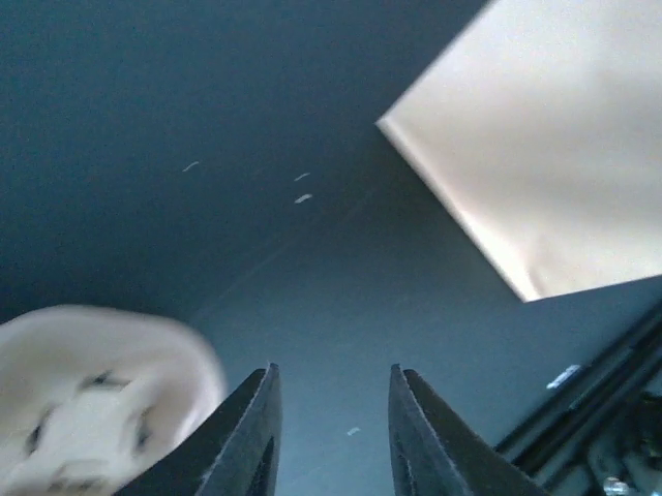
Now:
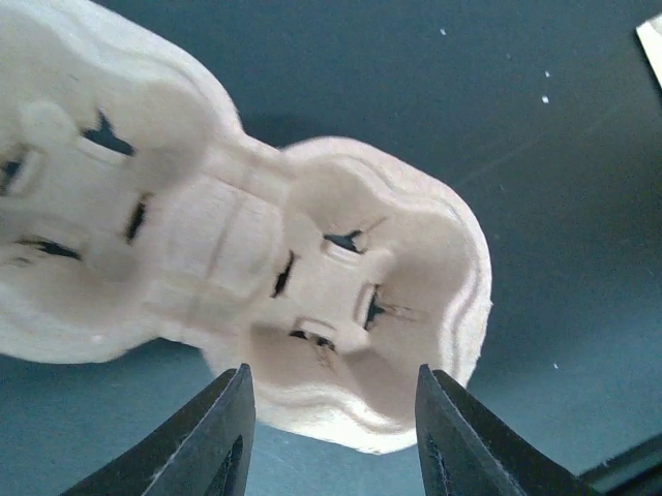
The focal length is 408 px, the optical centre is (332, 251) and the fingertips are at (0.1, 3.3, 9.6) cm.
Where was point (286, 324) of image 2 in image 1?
[47, 476]
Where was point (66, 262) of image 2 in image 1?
out of view
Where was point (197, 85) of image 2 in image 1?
out of view
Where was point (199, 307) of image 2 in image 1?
out of view
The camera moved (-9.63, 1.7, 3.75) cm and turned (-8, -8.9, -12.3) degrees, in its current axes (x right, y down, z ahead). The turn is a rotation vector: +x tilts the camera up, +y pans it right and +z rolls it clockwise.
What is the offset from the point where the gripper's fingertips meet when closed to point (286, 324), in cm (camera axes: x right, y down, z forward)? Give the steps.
In image 1: (47, 476)
Lens distortion: small
Corrected for the turn = (47, 476) rotated by (8, 8.9, 12.3) degrees = (115, 342)
Disparity in x = 115 - 286 = -171 px
Pixels from centre = 115 - 332 = -217 px
Depth = (focal length × move right - pixels from centre × move ahead) / disparity = (408 × (-9.63) - (-217) × 3.75) / (-171) = (-3929.04 - (-813.75)) / (-171) = -3115.29 / (-171) = 18.2 cm
Right of the camera = (x - centre x) × depth / focal length = (286 - 332) × 18.2 / 408 = -2.1 cm
Down from the camera = (y - centre y) × depth / focal length = (324 - 251) × 18.2 / 408 = 3.3 cm
Offset = (right, down, depth) - fingertips = (-2.1, 3.3, 18.2) - (0.1, 3.3, 9.6) = (-2.2, 0.0, 8.6) cm
Would the fingertips close on that exact spot? no
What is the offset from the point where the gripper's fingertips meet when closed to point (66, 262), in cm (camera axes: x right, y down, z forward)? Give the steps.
In image 1: out of view, so can't triangulate
Estimated depth ≈ 14.3 cm
Right of the camera = (x - centre x) × depth / focal length = (66 - 332) × 14.3 / 408 = -9.3 cm
Down from the camera = (y - centre y) × depth / focal length = (262 - 251) × 14.3 / 408 = 0.4 cm
Offset = (right, down, depth) - fingertips = (-9.3, 0.4, 14.3) - (0.1, 3.3, 9.6) = (-9.4, -2.9, 4.7) cm
Would the fingertips close on that exact spot? no
